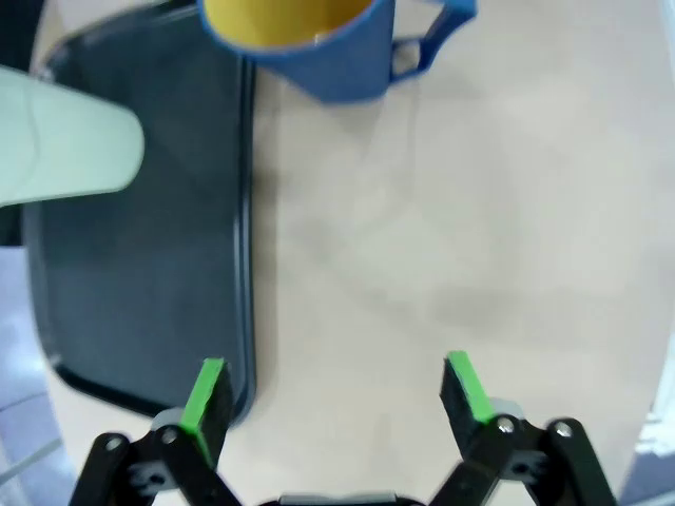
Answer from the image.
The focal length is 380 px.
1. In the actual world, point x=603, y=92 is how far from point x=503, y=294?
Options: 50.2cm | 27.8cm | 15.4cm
15.4cm
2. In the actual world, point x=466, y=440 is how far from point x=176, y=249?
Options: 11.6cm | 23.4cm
23.4cm
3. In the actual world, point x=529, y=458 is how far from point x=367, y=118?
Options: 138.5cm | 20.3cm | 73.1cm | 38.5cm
20.3cm
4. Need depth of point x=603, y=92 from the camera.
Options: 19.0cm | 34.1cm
19.0cm
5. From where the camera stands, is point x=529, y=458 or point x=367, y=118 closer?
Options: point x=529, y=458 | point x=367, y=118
point x=529, y=458
